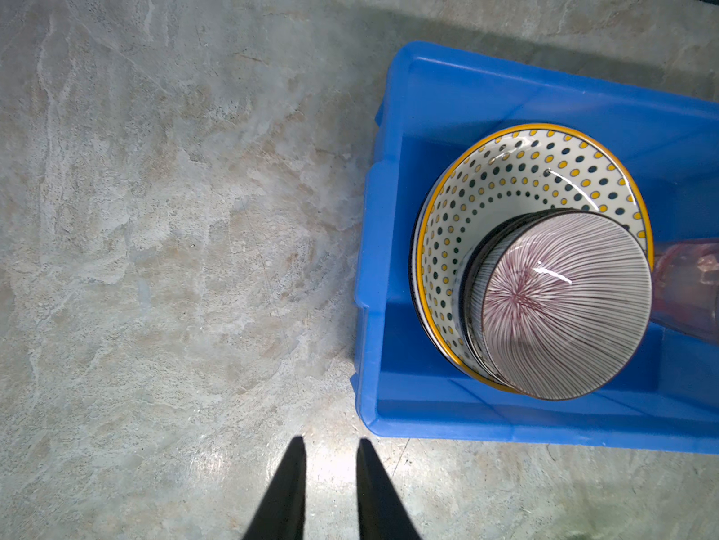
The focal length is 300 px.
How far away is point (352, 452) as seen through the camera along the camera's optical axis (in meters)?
0.29

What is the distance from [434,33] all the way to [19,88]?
382 millimetres

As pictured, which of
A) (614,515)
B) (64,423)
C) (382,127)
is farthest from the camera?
(614,515)

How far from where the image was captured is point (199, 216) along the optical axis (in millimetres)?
265

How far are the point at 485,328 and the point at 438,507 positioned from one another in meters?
0.20

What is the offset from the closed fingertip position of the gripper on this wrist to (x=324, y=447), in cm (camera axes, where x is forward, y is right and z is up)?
(19.2, -2.4, -10.5)

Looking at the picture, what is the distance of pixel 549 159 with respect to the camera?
28.1 centimetres

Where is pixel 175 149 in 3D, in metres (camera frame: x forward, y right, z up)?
(0.262, -0.168, 0.102)

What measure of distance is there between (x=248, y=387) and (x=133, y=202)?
0.19 m

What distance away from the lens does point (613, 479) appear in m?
0.35

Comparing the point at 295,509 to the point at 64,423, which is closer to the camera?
the point at 295,509

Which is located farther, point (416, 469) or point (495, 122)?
point (416, 469)

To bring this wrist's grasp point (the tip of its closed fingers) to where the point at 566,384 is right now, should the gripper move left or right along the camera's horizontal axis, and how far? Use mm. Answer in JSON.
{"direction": "right", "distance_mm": 148}

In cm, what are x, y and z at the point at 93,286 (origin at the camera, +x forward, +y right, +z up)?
(24.5, -23.5, -1.3)

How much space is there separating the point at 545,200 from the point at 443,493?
0.919 ft

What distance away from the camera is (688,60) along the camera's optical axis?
37.8 cm

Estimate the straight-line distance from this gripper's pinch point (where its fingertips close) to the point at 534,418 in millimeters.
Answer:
200

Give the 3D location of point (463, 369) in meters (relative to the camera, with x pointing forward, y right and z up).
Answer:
(0.251, 0.081, -0.075)

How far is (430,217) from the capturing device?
0.25 meters

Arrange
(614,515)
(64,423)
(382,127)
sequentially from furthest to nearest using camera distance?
(614,515)
(64,423)
(382,127)

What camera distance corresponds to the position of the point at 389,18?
0.31 meters

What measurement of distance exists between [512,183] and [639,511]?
36.5cm

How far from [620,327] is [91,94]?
44.7 centimetres

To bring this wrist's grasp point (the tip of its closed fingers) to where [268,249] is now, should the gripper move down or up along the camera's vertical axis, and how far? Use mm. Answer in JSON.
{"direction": "up", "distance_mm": 70}

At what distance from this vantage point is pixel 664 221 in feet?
1.18

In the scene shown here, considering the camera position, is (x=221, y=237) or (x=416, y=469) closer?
(x=221, y=237)

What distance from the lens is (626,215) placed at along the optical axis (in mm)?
284
